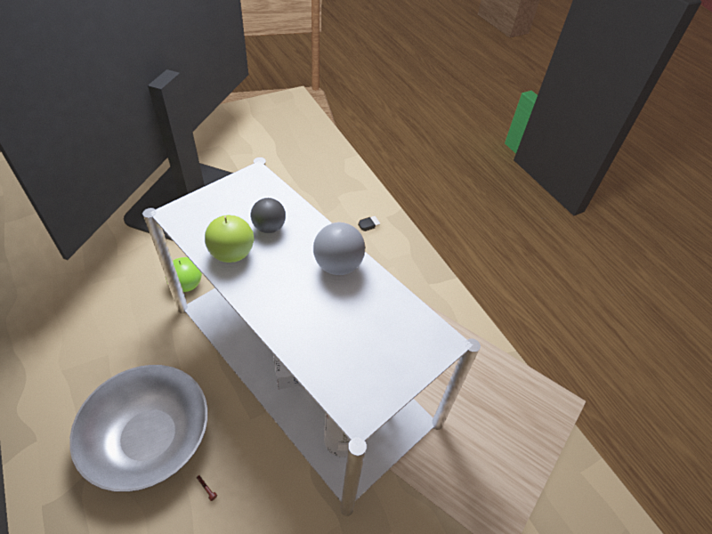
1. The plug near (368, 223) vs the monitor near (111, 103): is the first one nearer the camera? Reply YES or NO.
NO
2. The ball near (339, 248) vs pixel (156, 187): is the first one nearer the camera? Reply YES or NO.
YES
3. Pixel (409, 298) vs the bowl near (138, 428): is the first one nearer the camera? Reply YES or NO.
YES
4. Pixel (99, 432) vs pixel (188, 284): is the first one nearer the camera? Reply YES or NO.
YES
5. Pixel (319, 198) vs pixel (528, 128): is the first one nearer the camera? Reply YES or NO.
YES
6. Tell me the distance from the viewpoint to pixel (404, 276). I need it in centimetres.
approx. 96.9 cm
